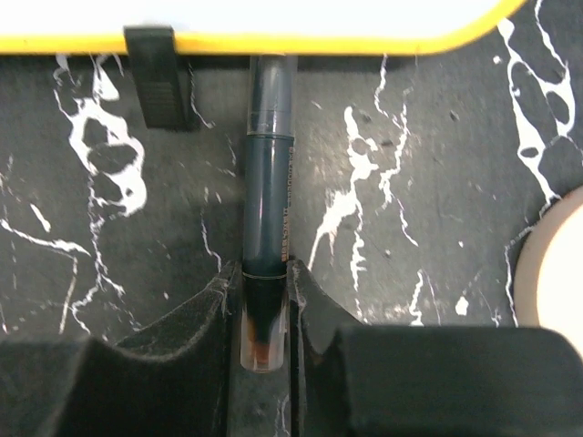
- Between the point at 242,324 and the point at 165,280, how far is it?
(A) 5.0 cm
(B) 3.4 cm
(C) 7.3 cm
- B
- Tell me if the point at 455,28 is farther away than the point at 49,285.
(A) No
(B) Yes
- A
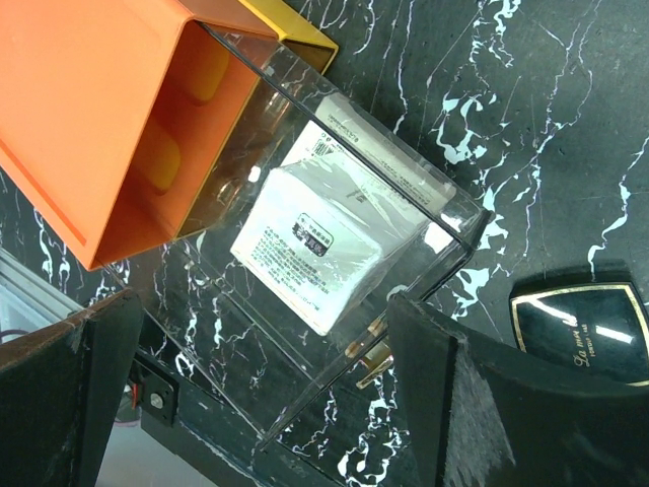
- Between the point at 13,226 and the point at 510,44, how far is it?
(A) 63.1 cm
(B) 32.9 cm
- A
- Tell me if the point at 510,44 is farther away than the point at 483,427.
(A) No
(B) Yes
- B
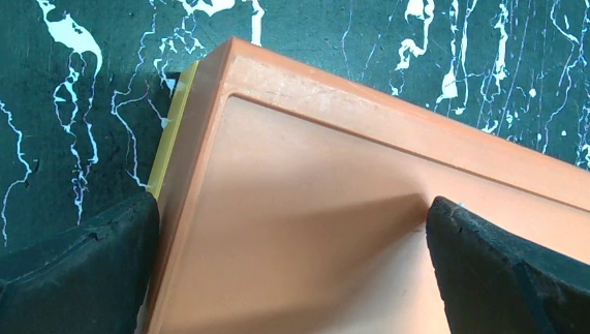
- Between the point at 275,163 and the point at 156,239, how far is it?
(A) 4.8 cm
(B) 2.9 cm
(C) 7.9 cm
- A
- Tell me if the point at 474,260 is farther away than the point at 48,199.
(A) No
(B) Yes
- A
